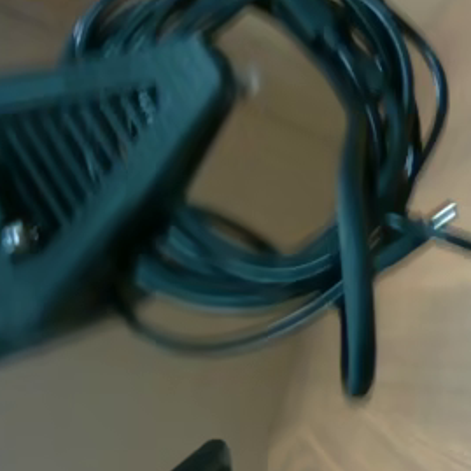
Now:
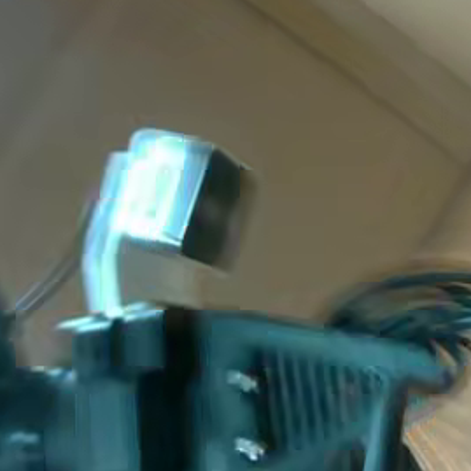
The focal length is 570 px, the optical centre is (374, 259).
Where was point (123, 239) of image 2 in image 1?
moved
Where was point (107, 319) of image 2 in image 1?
moved
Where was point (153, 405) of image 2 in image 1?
moved
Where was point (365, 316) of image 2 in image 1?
moved
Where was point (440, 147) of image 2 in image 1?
[319, 133]
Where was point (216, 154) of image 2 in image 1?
moved
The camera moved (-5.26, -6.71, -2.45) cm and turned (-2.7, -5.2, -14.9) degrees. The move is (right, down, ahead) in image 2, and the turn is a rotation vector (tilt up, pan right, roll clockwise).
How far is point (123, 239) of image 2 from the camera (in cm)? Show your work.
In image 1: it moved, so can't triangulate
Depth by eye ≈ 19.4 cm
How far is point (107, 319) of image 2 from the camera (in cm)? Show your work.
In image 1: it moved, so can't triangulate
Depth by eye ≈ 16.7 cm
